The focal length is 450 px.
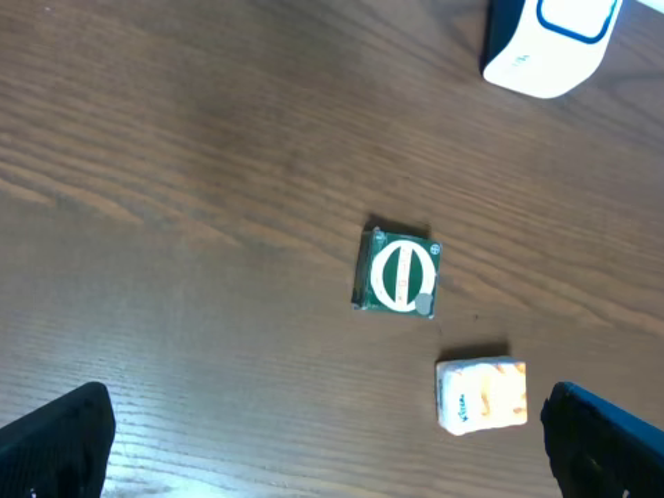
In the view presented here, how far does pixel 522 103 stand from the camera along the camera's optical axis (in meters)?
0.433

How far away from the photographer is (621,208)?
0.463 meters

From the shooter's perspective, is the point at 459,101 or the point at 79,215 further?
the point at 459,101

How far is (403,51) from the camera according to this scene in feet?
1.308

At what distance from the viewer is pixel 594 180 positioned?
0.455 meters

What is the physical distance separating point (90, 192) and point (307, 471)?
0.268m

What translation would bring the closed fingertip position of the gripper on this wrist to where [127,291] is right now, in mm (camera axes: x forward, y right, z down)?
(228, -146, -3)

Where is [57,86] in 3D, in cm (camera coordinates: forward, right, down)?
(31.6, -19.7, -11.7)

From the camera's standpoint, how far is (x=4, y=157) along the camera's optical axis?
0.304 metres

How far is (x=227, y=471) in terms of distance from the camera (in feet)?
1.103

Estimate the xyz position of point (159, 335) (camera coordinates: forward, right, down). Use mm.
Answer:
(327, -127, 64)

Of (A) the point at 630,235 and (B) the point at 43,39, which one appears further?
(A) the point at 630,235

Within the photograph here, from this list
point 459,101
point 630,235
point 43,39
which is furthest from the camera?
point 630,235

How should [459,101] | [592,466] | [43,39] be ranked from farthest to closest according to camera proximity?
[459,101] > [43,39] > [592,466]

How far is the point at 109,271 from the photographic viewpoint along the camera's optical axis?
320 millimetres

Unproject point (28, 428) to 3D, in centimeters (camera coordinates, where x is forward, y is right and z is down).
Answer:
(7.4, -5.1, 3.0)

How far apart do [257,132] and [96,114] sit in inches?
4.65

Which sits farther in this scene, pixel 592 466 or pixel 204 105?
pixel 204 105

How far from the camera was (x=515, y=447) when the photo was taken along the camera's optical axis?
1.348ft

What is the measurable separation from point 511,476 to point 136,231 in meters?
0.386

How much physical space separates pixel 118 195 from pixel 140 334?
102 millimetres

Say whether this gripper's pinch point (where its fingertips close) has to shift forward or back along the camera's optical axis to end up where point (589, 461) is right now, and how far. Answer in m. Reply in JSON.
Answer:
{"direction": "back", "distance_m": 0.019}

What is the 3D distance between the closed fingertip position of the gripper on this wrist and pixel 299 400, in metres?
0.275

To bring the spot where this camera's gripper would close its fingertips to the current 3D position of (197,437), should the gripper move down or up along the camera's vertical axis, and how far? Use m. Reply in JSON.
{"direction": "down", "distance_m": 0.107}

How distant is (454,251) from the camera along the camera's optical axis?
403 mm

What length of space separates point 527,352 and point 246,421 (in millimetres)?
262

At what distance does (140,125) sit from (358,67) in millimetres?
186
